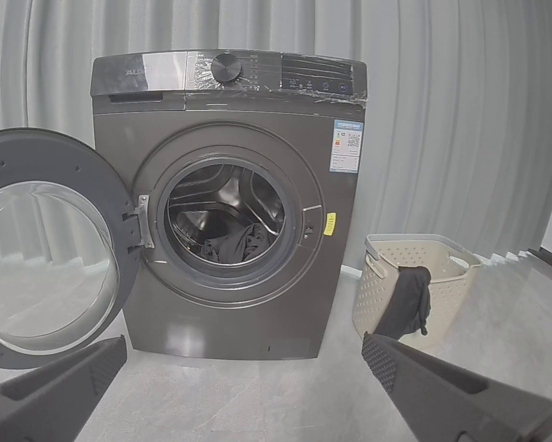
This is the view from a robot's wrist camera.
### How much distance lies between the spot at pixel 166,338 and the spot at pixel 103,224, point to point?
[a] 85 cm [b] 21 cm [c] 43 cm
[c]

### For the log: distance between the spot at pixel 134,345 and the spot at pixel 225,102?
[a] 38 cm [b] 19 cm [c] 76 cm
[c]

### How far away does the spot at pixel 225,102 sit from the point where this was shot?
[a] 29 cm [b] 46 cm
[b]

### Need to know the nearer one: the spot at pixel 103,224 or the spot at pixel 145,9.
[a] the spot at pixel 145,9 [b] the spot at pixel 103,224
[b]

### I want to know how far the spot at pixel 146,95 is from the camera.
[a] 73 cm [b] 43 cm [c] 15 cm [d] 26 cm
[b]

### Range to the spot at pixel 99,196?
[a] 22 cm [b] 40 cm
[b]

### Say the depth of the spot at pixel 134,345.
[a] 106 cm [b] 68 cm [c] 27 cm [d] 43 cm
[b]

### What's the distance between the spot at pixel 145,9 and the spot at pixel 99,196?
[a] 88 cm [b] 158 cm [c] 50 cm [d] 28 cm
[a]

